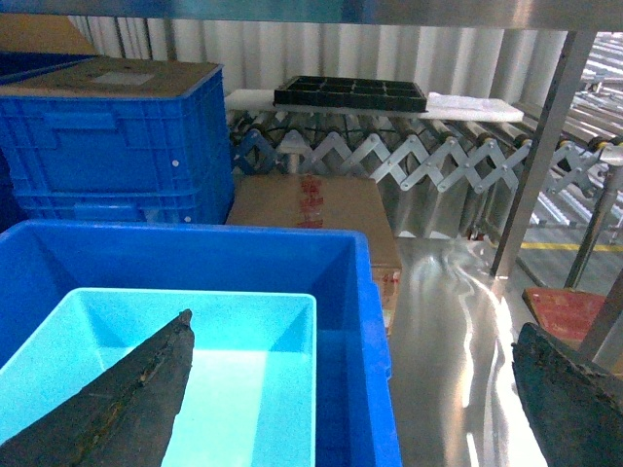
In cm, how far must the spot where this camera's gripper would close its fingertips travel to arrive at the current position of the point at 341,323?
49.1

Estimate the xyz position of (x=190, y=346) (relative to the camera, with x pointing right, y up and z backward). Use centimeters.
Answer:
(-3.2, -2.7, -10.0)

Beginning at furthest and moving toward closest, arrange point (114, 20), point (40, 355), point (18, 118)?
point (114, 20), point (18, 118), point (40, 355)

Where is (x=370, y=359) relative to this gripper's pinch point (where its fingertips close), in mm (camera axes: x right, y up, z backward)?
(37, -80, -238)

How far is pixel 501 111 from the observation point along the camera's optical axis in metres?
1.22

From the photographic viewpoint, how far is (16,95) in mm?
596

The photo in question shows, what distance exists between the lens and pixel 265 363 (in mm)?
536

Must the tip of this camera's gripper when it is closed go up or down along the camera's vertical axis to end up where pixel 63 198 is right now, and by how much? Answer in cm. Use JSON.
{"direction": "up", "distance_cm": 9.6}

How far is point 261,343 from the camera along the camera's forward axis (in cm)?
54.4

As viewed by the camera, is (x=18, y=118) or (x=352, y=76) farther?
(x=352, y=76)

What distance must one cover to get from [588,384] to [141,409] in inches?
3.42

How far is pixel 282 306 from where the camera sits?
1.683ft

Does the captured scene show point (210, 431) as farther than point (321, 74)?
No

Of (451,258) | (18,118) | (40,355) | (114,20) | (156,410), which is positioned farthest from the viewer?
(114,20)

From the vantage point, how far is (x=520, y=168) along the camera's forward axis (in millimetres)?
1145

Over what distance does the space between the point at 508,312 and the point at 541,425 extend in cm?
94.3

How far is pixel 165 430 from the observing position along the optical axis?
0.09 metres

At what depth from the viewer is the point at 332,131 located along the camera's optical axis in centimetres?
110.4

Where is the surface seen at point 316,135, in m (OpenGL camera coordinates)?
(0.000, 0.302, -1.120)

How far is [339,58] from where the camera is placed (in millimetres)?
1573

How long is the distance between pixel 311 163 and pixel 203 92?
0.43 metres

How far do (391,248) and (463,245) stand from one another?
0.41 meters

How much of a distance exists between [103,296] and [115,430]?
0.49 meters

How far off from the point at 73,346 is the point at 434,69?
5.192ft

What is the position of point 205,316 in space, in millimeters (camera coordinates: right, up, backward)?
(-147, -100, -518)

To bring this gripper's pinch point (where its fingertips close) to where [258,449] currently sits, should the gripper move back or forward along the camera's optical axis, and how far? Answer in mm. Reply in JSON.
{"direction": "forward", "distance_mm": 334}

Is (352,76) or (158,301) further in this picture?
(352,76)
